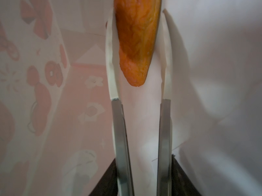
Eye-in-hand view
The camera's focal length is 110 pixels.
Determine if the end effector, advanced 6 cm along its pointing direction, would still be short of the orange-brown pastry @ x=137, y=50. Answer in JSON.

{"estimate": true}

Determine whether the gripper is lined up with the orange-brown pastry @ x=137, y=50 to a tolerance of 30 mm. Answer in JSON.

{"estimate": false}

